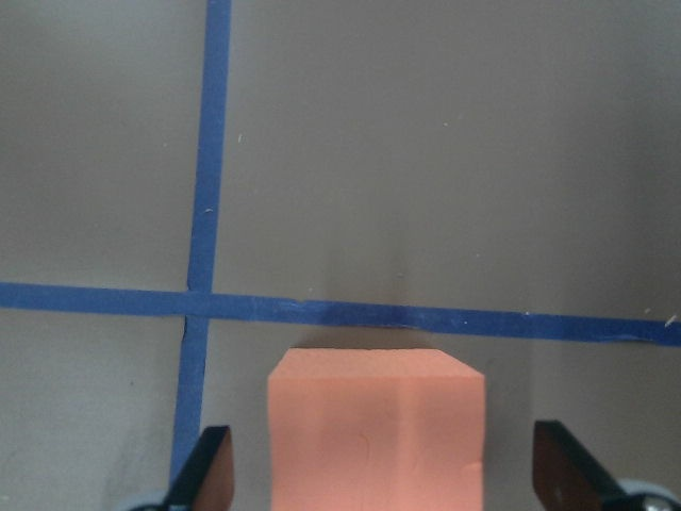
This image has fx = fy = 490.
The surface at (346, 433) or the surface at (404, 320), farther from camera?
Options: the surface at (346, 433) | the surface at (404, 320)
the surface at (404, 320)
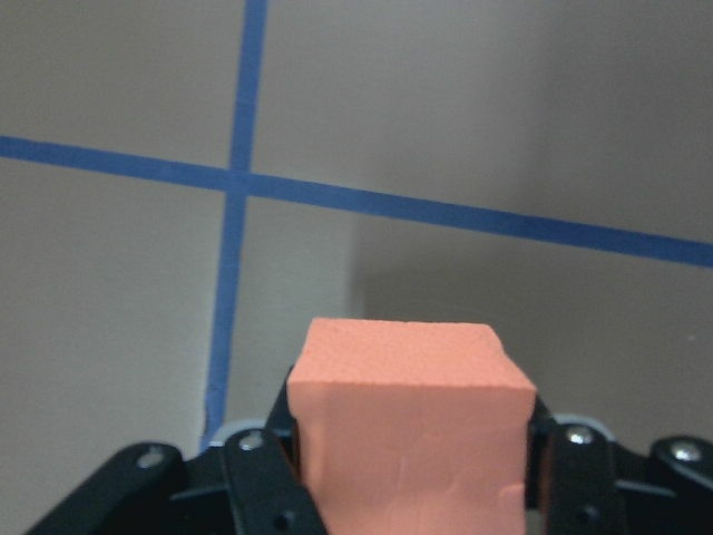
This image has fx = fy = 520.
The surface at (693, 151) or the surface at (414, 493), farther from camera?
Options: the surface at (414, 493) | the surface at (693, 151)
the surface at (693, 151)
